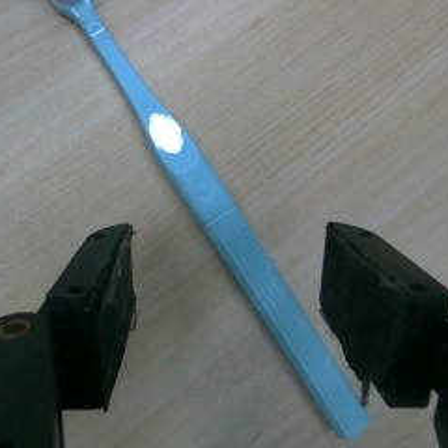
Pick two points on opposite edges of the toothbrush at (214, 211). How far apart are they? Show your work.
Real size: about 1.3 cm
Opposite edges: (198, 222), (233, 199)
Apparent size = sqrt((233 - 198)^2 + (222 - 199)^2) = 42 px
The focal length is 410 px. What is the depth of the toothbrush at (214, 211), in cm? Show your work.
Distance = focal length * real size / apparent size = 410 * 1.3 / 42 = 12.7 cm
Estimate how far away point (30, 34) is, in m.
0.12
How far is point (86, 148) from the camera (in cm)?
12.3
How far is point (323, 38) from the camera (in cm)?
13.5
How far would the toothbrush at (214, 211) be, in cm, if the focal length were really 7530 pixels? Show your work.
Distance = focal length * real size / apparent size = 7530 * 1.3 / 42 = 233.1 cm
